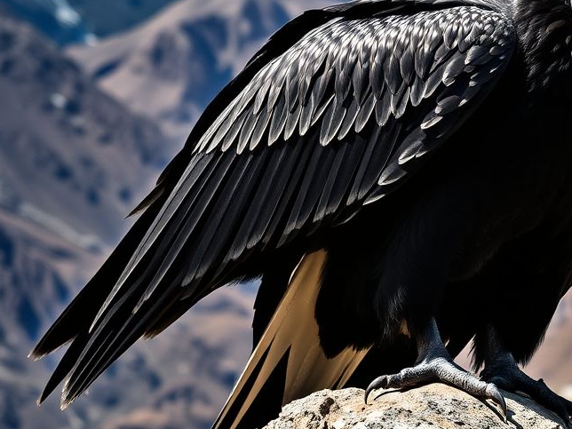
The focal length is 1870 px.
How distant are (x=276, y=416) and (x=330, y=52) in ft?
6.27

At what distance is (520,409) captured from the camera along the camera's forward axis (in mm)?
8846

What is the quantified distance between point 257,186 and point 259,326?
32.1 inches

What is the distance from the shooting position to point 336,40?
982 centimetres

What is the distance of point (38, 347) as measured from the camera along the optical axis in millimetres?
9707

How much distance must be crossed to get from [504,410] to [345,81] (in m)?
2.07

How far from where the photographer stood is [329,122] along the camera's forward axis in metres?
9.68

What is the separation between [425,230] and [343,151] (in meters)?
0.65

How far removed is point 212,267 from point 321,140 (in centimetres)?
87

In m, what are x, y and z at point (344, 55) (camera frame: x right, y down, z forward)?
(0.30, -0.83, 9.72)

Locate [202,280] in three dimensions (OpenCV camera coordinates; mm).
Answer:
(-428, 341, 9763)

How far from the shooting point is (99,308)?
9.88 m

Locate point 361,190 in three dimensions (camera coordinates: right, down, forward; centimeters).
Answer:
(38, -12, 950)

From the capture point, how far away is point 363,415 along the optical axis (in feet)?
27.2

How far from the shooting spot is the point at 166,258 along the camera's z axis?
9813 mm

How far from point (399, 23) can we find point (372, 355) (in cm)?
179

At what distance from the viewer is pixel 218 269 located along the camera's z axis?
32.0ft

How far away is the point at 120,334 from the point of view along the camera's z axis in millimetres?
9739
